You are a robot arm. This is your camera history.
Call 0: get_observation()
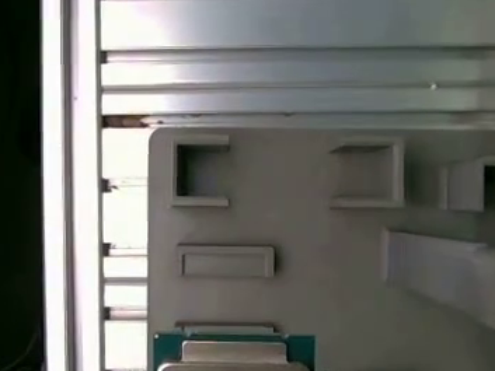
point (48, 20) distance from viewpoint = 34 centimetres
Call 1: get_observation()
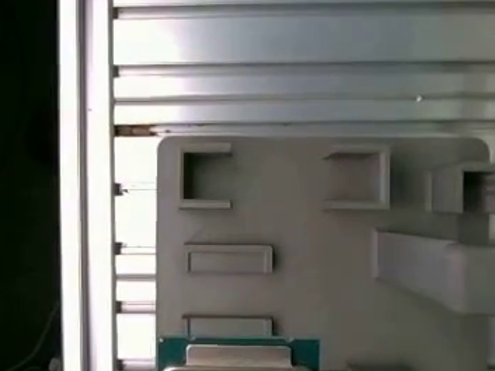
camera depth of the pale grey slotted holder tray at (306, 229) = 37 centimetres
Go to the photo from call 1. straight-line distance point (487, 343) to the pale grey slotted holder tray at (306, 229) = 14 centimetres
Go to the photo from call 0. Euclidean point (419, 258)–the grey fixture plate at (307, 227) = 7 centimetres
